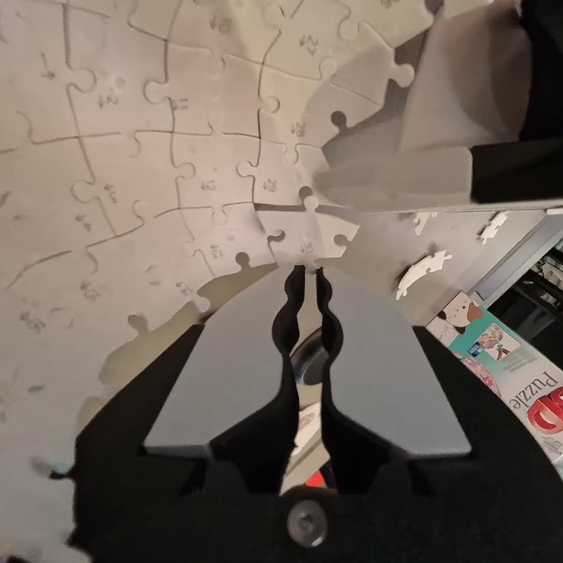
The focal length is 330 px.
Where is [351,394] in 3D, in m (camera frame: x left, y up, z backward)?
(-0.016, -0.026, -0.071)

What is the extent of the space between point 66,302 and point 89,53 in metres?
0.06

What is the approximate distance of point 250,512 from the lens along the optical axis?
49 mm

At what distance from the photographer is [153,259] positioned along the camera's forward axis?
0.11 metres

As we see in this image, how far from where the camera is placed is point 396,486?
0.05 meters

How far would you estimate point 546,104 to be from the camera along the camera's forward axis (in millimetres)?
75

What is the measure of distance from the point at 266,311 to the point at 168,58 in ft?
0.24

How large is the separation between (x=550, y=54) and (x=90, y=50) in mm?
104

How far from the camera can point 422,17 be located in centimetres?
8.6

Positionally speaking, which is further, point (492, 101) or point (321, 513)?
point (492, 101)

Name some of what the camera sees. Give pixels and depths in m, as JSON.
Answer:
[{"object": "shell", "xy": [111, 159], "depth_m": 0.100}, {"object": "colourful puzzle box", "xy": [534, 387], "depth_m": 0.327}]

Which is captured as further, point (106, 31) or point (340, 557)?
point (106, 31)

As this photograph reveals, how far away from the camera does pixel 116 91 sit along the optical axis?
9.3 centimetres

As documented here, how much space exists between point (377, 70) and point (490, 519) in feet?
0.38

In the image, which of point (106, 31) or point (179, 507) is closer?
point (179, 507)

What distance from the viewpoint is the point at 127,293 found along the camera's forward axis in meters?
0.11

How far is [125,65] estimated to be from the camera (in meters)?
0.09

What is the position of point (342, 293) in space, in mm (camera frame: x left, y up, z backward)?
(-21, -5, -106)
